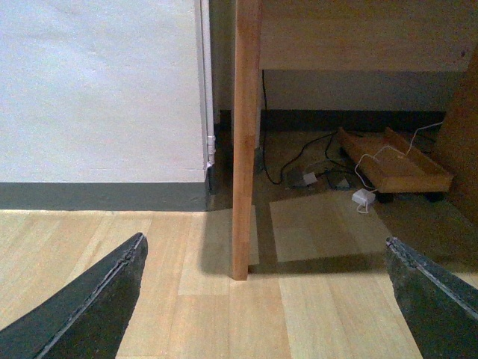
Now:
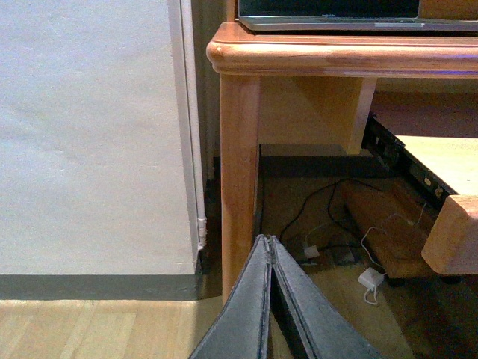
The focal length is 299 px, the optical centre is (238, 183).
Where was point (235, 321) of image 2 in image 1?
on the gripper
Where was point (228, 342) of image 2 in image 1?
on the gripper
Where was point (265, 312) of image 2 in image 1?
on the gripper
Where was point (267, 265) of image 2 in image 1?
on the gripper
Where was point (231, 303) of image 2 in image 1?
on the gripper
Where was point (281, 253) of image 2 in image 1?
on the gripper
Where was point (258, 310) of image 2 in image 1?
on the gripper
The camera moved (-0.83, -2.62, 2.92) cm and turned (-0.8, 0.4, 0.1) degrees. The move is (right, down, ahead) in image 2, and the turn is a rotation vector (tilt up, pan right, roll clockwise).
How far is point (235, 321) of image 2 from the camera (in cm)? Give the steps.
Same point in image 1: it moves with the camera, so can't triangulate
Estimated depth ~ 6.3 cm
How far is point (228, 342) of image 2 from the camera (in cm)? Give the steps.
Same point in image 1: it moves with the camera, so can't triangulate
Estimated depth ~ 5.9 cm
